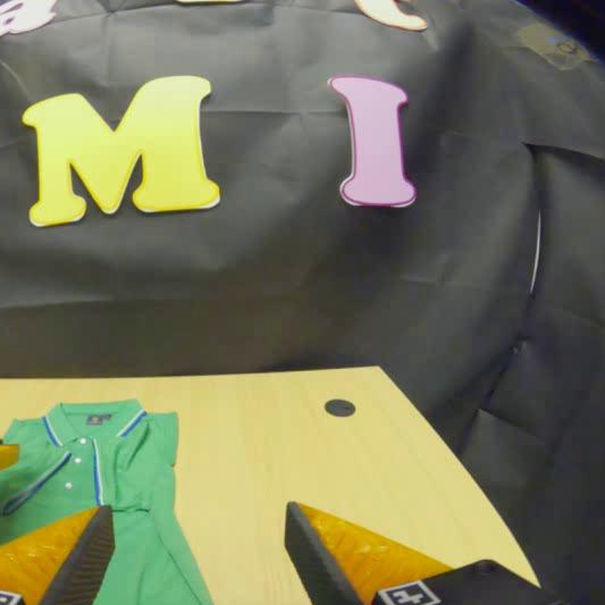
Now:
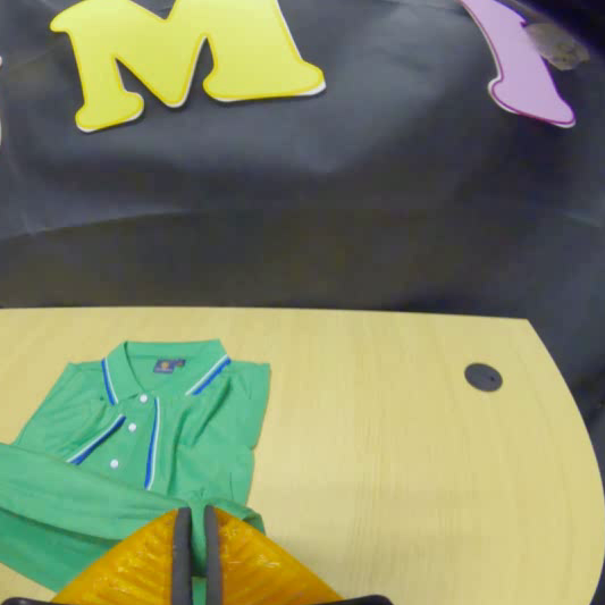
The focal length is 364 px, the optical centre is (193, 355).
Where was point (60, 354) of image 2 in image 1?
[5, 413]
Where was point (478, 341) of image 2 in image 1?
[336, 386]
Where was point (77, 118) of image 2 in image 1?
[31, 213]
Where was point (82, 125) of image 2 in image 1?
[34, 219]
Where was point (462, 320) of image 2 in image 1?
[323, 373]
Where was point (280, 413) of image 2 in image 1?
[190, 444]
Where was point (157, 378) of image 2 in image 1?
[90, 427]
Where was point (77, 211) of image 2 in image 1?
[20, 293]
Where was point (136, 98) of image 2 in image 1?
[81, 201]
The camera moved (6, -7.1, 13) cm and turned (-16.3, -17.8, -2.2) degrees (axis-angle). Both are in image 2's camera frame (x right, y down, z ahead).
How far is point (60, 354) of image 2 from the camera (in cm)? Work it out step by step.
Match in image 1: (5, 413)
Lens distortion: too large to triangulate
Estimated depth ≈ 56.1 cm
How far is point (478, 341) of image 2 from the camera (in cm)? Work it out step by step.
Match in image 1: (336, 386)
Lens distortion: too large to triangulate
Estimated depth ≈ 40.3 cm
